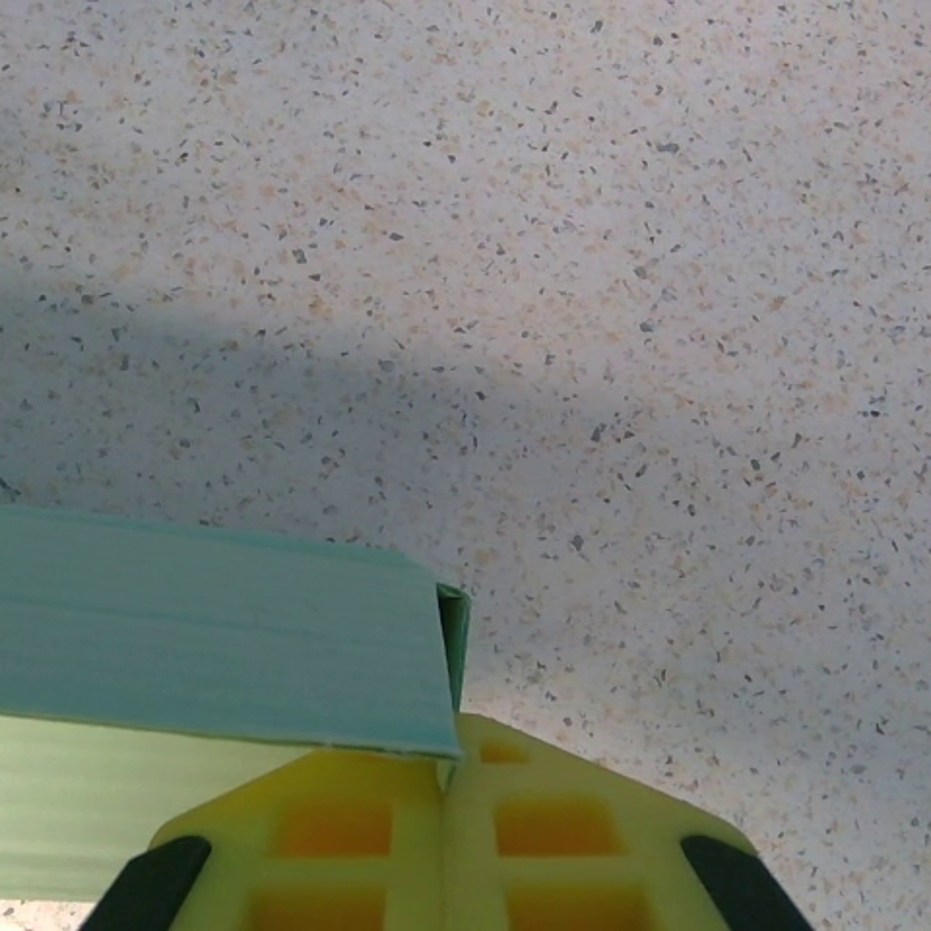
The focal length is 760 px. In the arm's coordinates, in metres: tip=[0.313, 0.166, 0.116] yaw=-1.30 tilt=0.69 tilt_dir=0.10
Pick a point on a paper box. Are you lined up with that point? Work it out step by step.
Paper box: pixel (119, 619)
Where the gripper would land if it went straight down: (387, 699)
Gap right in the image ≈ -0.037 m
Gap up in the image ≈ 0.016 m
Image right, in the arm's axes = (cos(yaw), sin(yaw)) = (cos(-1.30), sin(-1.30)) = (0.267, -0.964)
Image up, in the arm's axes = (-sin(yaw), cos(yaw)) = (0.964, 0.267)
Move = gap right × image right + gap up × image up = -0.037 × (0.267, -0.964) + 0.016 × (0.964, 0.267) = (0.006, 0.040) m
Target = tip + move = (0.313, 0.166) + (0.006, 0.040) = (0.319, 0.206) m
Distance to move = √(0.006² + 0.040²) = 0.040 m
Lined up (within 0.02 m)? 0.040 ≥ 0.02, so no
